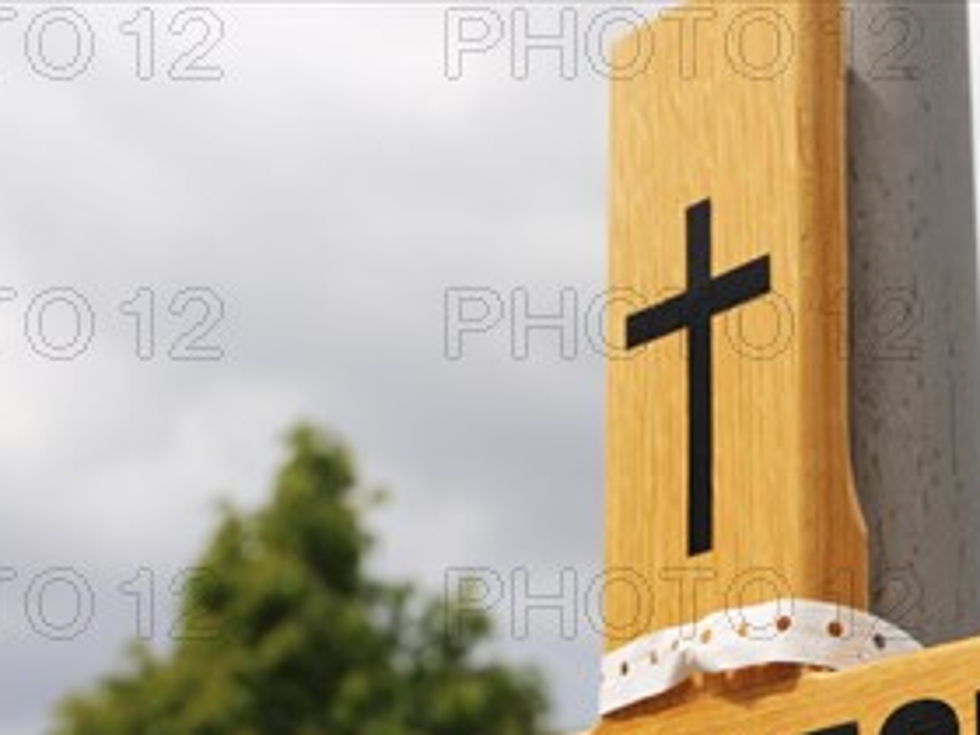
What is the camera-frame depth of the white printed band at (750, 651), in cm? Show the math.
Edges: (598, 703), (918, 641)
Actual size across the view ≈ 25.1 cm
Apparent size = √((918 - 598)² + (703 - 641)²) = 326 px
Focal length ≈ 2440 px
Depth = focal length × actual size / apparent size = 2440 × 25.1 / 326 = 187.9 cm
